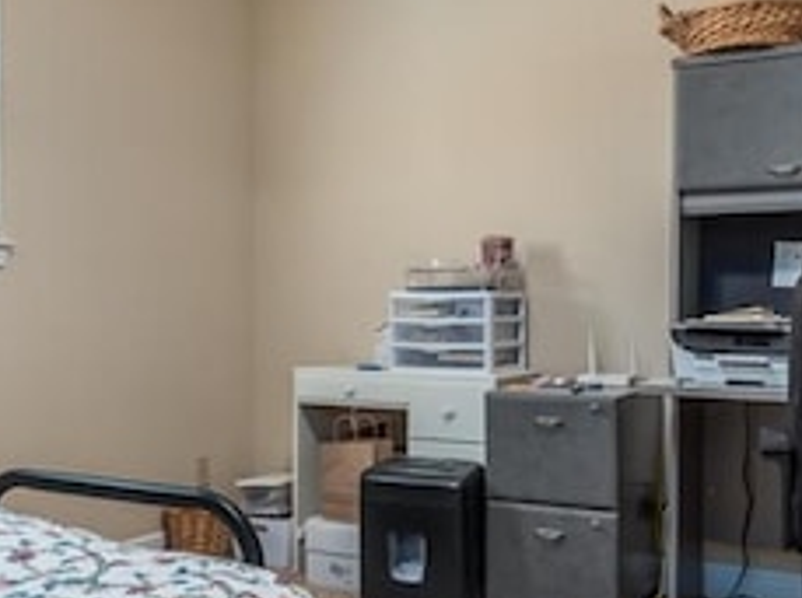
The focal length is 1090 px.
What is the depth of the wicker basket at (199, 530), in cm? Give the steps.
Endpoints: (160, 530), (235, 541)
True size ≈ 26.4 cm
Size in pixels = sqrt((235 - 160)^2 + (541 - 530)^2) = 76 px
Depth = focal length * true size / size in pixels = 1090 * 26.4 / 76 = 378.6 cm
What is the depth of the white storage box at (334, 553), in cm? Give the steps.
Endpoints: (330, 518), (330, 589)
True size ≈ 24.4 cm
Size in pixels = 589 - 518 = 71 px
Depth = focal length * true size / size in pixels = 1090 * 24.4 / 71 = 374.6 cm
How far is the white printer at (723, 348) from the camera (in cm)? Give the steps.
Endpoints: (670, 346), (789, 346)
True size ≈ 33.7 cm
Size in pixels = 789 - 670 = 119 px
Depth = focal length * true size / size in pixels = 1090 * 33.7 / 119 = 308.7 cm
